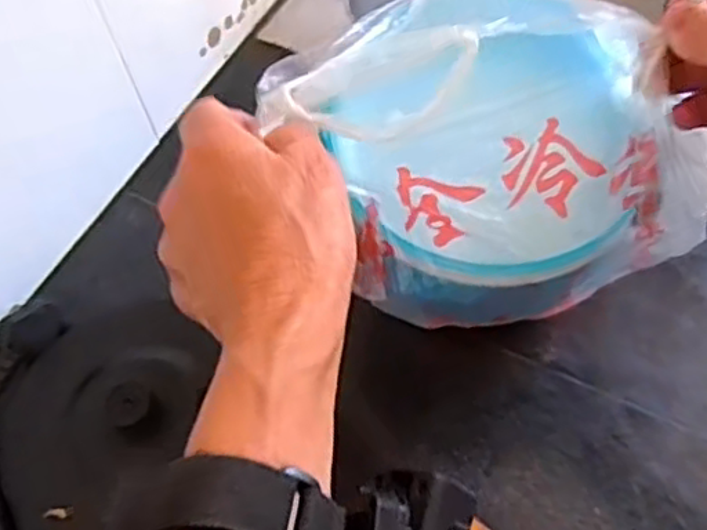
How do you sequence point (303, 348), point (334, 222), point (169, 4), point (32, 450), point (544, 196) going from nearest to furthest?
point (303, 348), point (334, 222), point (544, 196), point (32, 450), point (169, 4)

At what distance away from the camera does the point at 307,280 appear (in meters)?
0.279

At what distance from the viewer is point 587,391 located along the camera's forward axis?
1.528 feet

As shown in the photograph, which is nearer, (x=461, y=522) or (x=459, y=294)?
(x=461, y=522)

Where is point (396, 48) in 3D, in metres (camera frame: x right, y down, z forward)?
(0.018, -0.089, 0.332)

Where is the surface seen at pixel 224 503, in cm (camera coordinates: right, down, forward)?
(-3.4, 6.4, 22.4)

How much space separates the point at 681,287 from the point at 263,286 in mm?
317

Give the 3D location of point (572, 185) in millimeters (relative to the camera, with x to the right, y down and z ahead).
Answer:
(94, -34, 340)

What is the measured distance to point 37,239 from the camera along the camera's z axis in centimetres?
53.9

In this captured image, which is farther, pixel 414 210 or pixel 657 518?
pixel 657 518

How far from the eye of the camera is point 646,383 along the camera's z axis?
1.531 feet

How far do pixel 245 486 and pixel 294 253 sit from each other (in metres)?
0.085

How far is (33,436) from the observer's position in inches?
18.60

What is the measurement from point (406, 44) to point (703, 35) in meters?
0.119

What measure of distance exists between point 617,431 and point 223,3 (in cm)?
40.1

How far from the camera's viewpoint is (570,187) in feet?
1.117

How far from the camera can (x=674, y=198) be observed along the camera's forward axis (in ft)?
1.166

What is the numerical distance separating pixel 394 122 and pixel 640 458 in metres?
0.246

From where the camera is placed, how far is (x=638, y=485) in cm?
43.6

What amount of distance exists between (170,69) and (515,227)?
319 millimetres

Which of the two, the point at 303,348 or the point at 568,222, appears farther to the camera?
the point at 568,222

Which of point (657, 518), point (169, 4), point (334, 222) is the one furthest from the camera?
point (169, 4)

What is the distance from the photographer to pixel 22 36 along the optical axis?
468 mm
